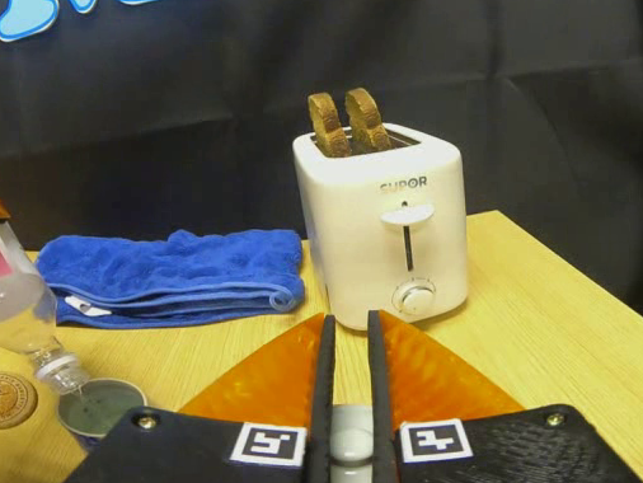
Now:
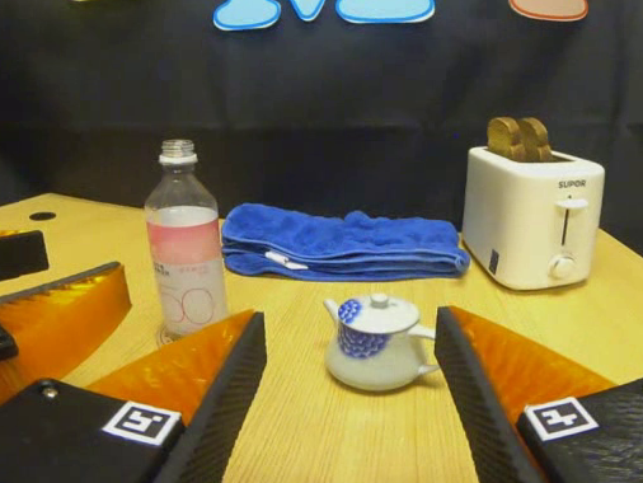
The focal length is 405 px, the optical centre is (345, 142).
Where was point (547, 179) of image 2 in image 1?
[366, 185]
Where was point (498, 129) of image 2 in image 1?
[314, 111]
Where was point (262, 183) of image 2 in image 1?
[82, 207]
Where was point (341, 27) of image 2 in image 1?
[122, 12]
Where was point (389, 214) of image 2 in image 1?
[219, 229]
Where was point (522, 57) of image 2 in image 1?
[357, 12]
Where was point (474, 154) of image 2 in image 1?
[297, 146]
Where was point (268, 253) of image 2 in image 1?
[69, 298]
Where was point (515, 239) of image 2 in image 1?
[343, 265]
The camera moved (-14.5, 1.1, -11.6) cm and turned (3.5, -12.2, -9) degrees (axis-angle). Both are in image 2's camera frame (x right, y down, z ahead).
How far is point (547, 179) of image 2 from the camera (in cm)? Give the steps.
In image 1: (366, 185)
Lens distortion: too large to triangulate
Depth ≈ 38.3 cm
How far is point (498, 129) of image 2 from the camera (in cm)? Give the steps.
In image 1: (314, 111)
Lens distortion: too large to triangulate
Depth ≈ 51.3 cm
